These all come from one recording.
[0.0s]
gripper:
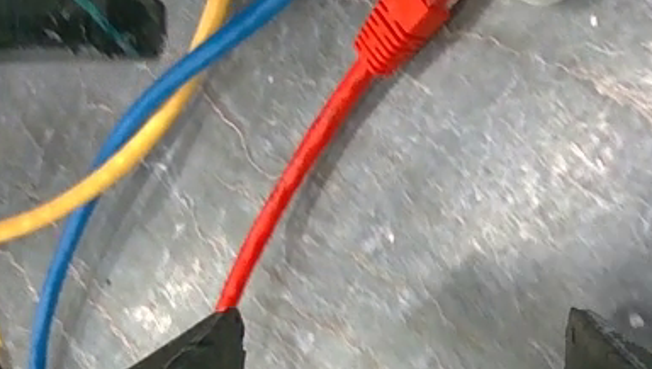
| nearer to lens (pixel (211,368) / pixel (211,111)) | Pixel (211,368) |
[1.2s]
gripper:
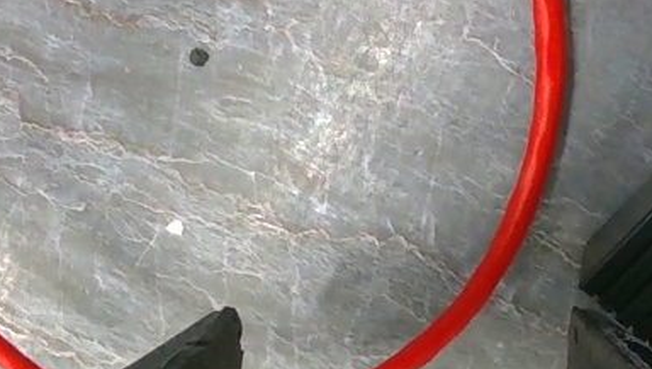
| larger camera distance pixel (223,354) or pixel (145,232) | Pixel (145,232) |
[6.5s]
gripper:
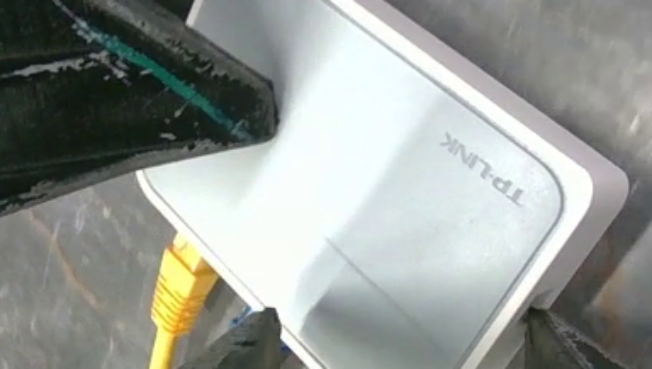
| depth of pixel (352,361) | 148 mm |
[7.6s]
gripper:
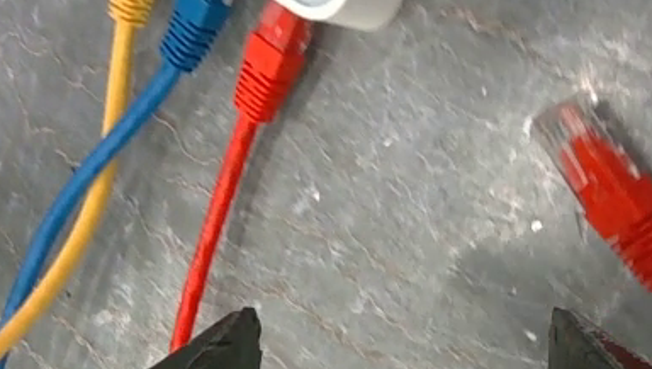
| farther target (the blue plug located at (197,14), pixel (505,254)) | The blue plug located at (197,14) |
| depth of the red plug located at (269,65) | 192 mm |
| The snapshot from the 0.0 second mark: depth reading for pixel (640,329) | 144 mm |
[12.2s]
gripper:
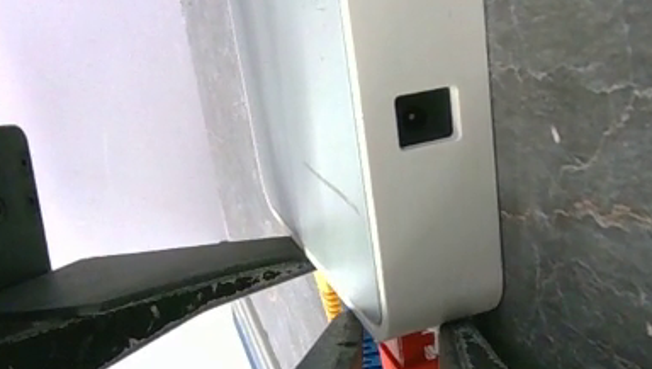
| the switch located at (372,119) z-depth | 112 mm |
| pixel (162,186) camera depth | 637 mm |
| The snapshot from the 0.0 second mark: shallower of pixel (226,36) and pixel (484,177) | Pixel (484,177) |
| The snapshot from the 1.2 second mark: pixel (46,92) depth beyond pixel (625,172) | 56 mm |
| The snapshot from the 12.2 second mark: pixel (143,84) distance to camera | 605 mm |
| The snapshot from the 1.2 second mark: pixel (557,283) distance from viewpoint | 150 mm |
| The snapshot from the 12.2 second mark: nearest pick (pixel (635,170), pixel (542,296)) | Pixel (635,170) |
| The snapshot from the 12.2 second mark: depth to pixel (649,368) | 88 mm |
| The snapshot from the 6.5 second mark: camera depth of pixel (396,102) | 141 mm |
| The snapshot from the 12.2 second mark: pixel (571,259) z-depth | 102 mm |
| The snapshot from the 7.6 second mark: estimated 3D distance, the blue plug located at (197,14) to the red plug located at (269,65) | 28 mm |
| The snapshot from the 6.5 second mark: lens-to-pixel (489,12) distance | 154 mm |
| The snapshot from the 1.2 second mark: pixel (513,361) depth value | 157 mm |
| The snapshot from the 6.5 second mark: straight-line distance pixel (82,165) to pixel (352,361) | 64 mm |
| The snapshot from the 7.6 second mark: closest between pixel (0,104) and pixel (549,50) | Pixel (549,50) |
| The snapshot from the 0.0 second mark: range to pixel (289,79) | 205 mm |
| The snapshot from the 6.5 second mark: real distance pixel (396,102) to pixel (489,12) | 31 mm |
